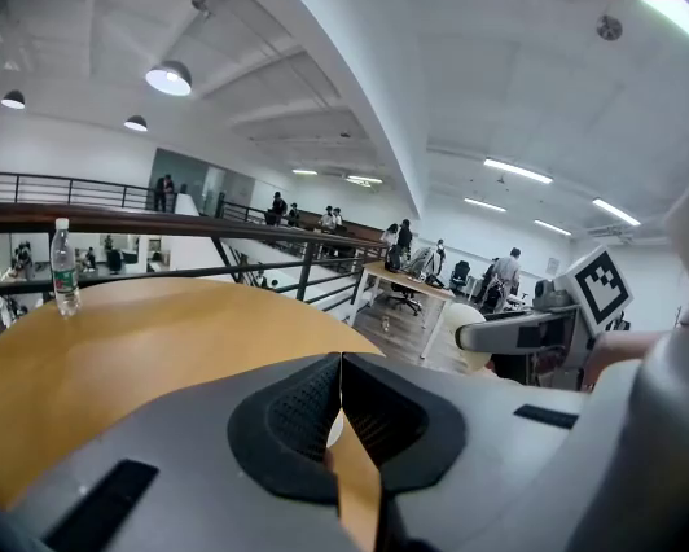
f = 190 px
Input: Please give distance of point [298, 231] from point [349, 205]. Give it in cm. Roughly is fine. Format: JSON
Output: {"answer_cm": 529}
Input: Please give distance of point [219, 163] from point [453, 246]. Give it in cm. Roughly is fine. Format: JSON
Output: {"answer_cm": 796}
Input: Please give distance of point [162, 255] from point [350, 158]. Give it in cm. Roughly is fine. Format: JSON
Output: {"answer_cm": 621}
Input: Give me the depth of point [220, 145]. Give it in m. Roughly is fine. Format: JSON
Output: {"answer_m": 4.63}
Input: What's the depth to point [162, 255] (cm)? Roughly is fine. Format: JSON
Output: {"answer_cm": 411}
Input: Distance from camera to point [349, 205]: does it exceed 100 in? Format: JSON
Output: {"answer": true}
